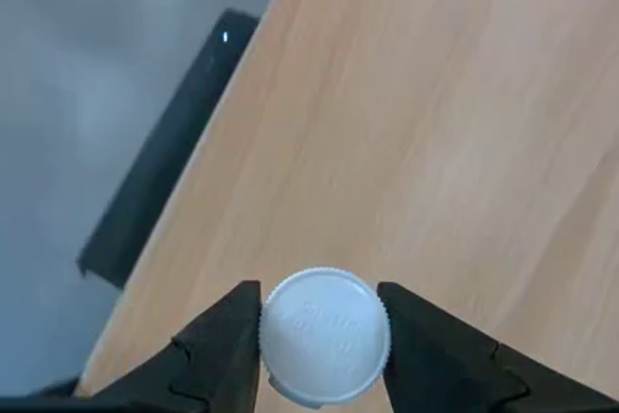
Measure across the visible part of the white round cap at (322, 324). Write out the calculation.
Physical span ~ 2.5 cm
Opposite edges: (313, 268), (335, 403)
Span in the image = sqrt((335 - 313)**2 + (403 - 268)**2) = 137 px
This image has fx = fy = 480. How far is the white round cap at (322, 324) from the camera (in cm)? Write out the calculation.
Distance from the camera = focal length * physical span / span in the image = 480 * 2.5 / 137 = 8.8 cm
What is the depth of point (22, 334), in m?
0.752
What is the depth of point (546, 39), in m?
0.179
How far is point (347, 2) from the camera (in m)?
0.185
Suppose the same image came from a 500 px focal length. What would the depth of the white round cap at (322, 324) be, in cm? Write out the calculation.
Distance from the camera = focal length * physical span / span in the image = 500 * 2.5 / 137 = 9.1 cm
